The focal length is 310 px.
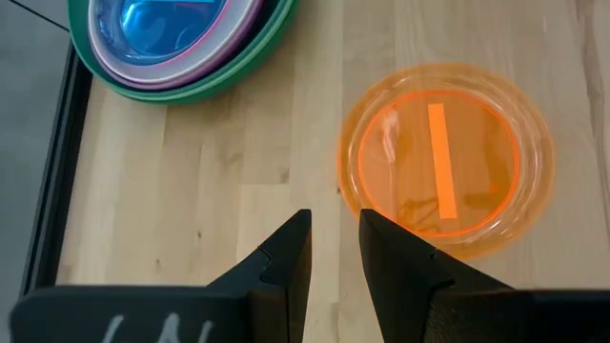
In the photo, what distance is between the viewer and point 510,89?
0.800ft

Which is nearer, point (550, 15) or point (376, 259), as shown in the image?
point (376, 259)

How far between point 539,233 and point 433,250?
0.20m

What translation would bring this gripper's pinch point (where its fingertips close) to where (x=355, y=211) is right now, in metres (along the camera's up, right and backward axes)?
(-0.011, 0.029, -0.147)

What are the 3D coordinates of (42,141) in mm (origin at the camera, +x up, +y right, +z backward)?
(176, -1421, -1635)

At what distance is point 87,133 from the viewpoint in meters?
0.35

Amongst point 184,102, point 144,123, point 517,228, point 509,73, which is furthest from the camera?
point 144,123

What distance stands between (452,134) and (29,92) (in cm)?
230.0

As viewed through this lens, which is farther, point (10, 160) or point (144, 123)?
point (10, 160)

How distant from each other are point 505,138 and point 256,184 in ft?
0.69

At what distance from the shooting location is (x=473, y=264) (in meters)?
0.23

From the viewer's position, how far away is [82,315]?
1.38 inches

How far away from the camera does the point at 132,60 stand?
0.925ft

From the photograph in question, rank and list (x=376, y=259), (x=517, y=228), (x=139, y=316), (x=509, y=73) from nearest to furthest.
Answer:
(x=139, y=316), (x=376, y=259), (x=517, y=228), (x=509, y=73)

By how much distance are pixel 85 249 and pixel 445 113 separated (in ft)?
1.24

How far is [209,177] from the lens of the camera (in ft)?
0.98

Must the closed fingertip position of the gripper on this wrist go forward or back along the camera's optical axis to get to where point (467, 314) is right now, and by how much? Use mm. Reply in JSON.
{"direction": "back", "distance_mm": 62}

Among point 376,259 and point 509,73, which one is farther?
point 509,73

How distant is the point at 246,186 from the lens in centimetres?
28.8

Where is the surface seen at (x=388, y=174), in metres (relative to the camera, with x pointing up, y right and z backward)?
(0.000, 0.067, -0.256)

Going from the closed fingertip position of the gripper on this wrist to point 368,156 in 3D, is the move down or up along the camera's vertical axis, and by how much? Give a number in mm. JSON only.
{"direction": "up", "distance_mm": 34}

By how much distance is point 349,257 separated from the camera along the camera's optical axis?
252mm

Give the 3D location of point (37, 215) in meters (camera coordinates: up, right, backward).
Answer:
(-0.045, -0.289, -0.327)

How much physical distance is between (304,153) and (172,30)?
0.17m

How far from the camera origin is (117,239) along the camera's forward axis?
0.31 m

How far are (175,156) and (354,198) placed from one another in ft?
0.61

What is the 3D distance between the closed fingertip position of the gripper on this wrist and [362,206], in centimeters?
14.9
